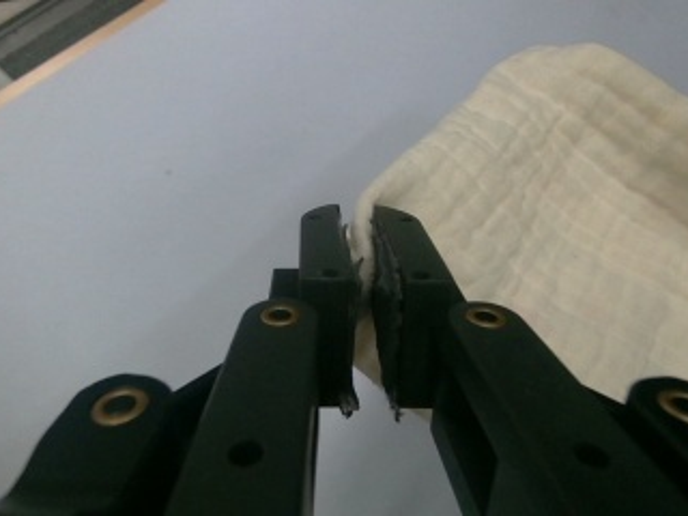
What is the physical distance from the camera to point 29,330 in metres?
0.22

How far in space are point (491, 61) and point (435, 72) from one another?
1.48 inches

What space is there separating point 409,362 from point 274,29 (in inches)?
11.88

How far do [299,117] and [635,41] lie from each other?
22.4 centimetres

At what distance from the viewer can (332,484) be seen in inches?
7.49

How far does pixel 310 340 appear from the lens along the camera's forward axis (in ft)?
0.23

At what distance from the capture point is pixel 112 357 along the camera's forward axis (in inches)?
8.45

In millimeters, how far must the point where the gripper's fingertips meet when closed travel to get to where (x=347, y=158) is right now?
169

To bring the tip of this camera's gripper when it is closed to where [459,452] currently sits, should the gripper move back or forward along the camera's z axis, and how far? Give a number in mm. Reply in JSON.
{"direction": "back", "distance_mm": 34}

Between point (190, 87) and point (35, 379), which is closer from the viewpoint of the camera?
point (35, 379)

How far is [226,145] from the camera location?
10.81 inches

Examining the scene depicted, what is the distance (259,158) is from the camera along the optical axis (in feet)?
0.89

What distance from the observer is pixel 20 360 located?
0.21 m

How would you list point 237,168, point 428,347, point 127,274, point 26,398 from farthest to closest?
point 237,168 → point 127,274 → point 26,398 → point 428,347

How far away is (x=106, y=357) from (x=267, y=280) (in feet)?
0.28

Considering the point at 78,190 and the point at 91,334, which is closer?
the point at 91,334

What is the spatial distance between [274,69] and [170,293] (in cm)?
16.4

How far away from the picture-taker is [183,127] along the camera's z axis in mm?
281

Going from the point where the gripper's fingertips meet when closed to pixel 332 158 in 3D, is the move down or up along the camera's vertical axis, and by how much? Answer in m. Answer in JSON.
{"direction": "up", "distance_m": 0.053}

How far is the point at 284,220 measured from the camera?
0.820 ft

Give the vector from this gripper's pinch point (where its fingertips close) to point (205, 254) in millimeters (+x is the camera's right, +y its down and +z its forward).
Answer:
(-73, 3, 133)

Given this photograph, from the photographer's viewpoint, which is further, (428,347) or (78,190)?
(78,190)

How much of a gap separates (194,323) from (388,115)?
165 millimetres

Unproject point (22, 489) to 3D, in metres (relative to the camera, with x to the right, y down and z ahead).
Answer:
(-0.033, 0.024, 0.046)

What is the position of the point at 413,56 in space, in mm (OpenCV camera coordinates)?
(45, -131, 306)

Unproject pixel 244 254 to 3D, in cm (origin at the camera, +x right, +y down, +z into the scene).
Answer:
(-5.2, -0.2, 24.0)

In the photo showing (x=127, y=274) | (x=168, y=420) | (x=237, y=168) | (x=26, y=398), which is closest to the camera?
(x=168, y=420)
